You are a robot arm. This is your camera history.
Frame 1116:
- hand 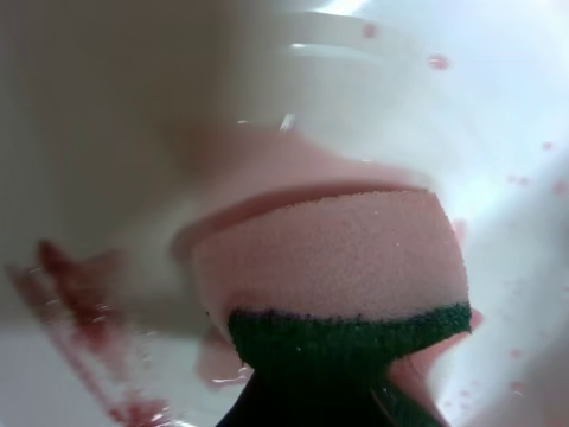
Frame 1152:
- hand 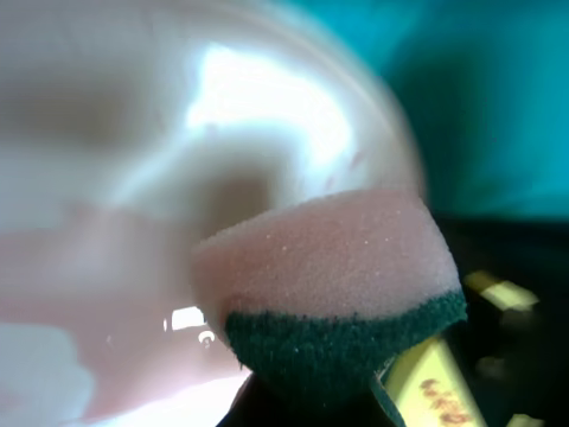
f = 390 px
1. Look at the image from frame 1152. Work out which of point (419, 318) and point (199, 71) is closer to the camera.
Point (419, 318)
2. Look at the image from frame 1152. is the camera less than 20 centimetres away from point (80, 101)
Yes
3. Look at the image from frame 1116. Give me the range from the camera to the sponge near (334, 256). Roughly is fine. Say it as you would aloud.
Seven centimetres
